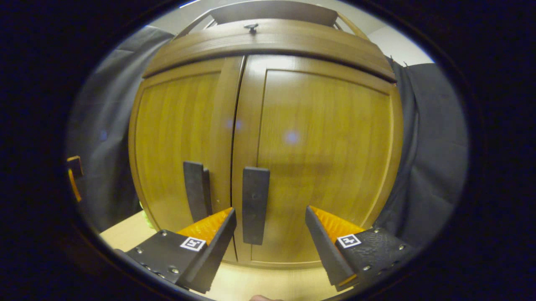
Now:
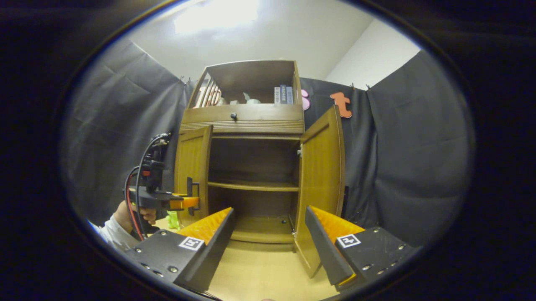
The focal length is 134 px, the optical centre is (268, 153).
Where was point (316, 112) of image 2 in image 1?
hidden
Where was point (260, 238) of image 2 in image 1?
hidden
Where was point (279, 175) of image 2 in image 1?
hidden
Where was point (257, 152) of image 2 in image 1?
hidden
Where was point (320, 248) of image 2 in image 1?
on the gripper
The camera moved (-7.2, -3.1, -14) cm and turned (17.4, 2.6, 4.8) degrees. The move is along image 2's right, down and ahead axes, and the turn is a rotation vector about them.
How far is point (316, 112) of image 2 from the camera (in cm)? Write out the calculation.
Same point in image 1: hidden, so can't triangulate
Estimated depth: about 97.1 cm
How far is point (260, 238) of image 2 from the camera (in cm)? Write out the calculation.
Same point in image 1: hidden, so can't triangulate
Estimated depth: about 52.6 cm
